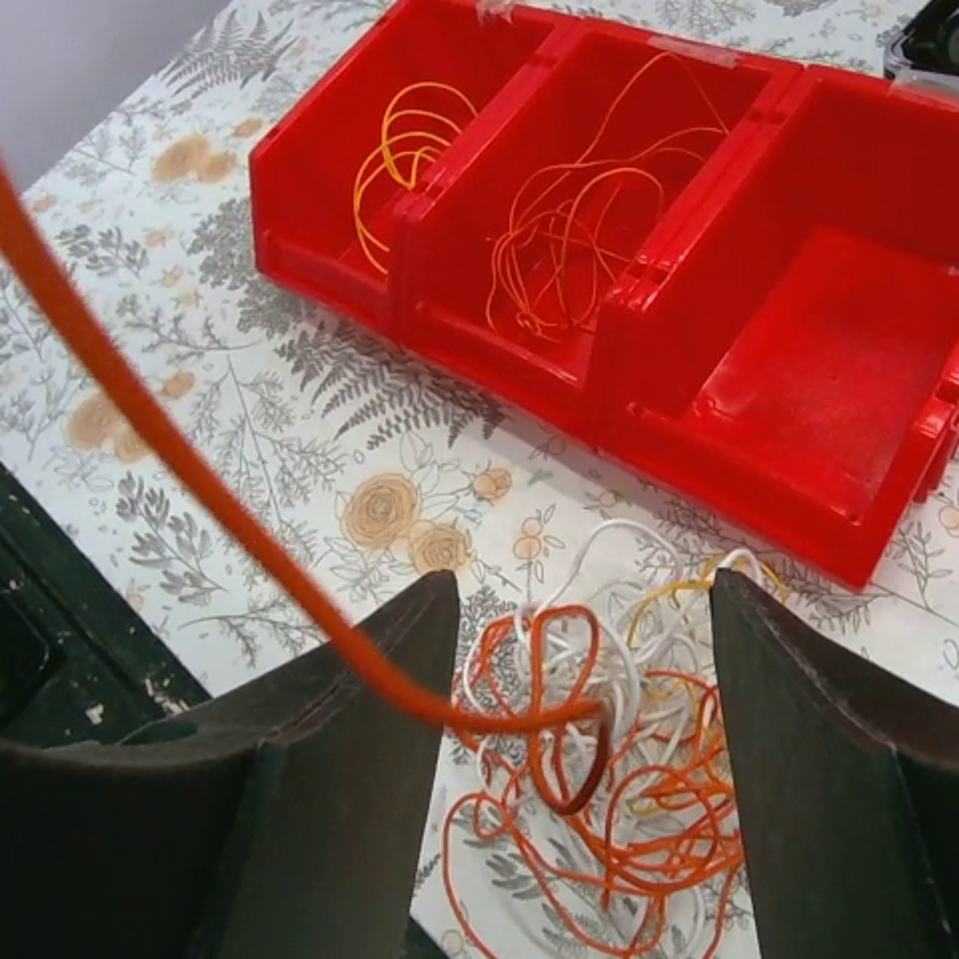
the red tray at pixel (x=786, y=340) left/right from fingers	Right by 90 mm
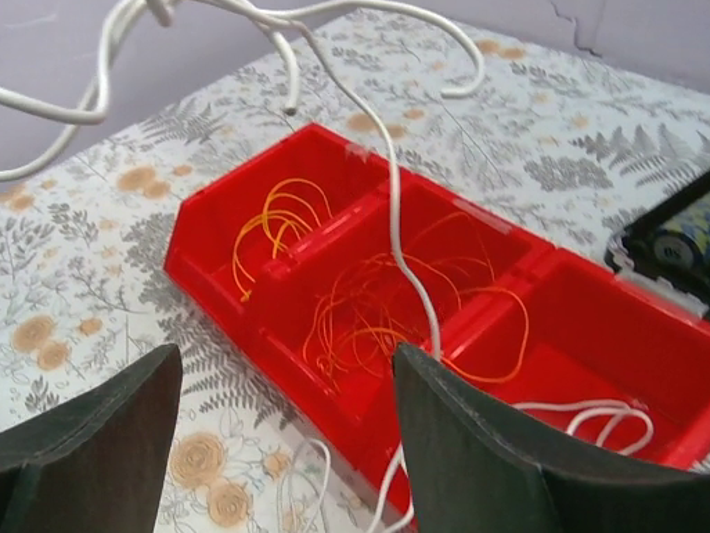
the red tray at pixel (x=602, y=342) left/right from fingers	Right by 194 mm
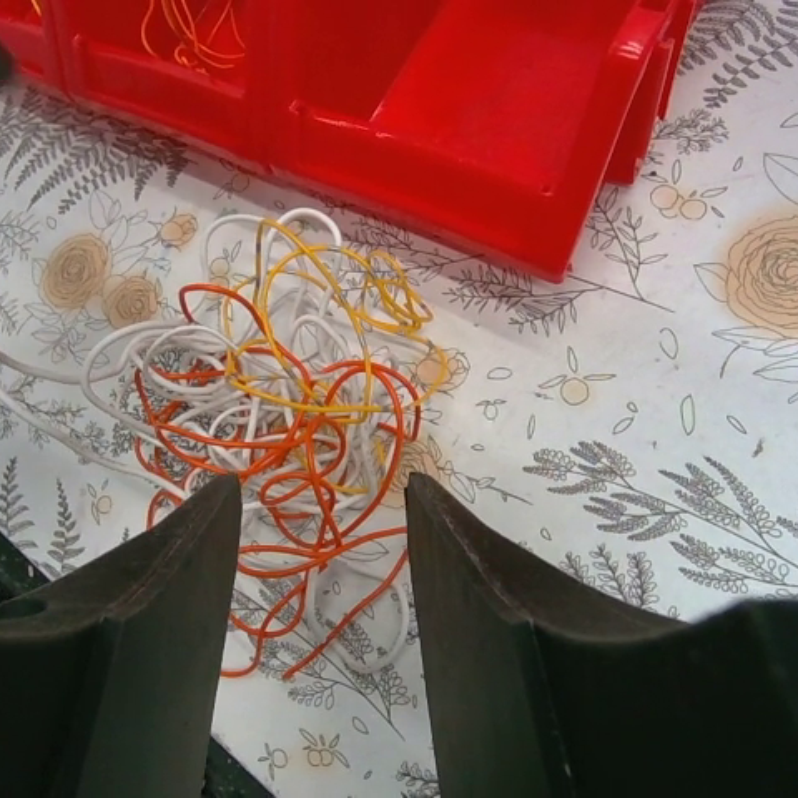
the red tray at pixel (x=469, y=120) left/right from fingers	Right by 57 mm
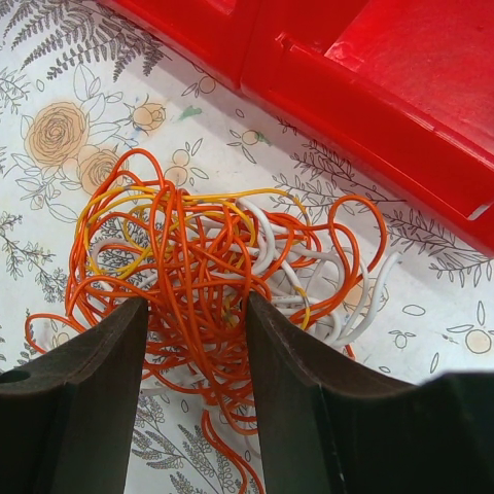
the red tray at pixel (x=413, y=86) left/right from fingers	Right by 98 mm
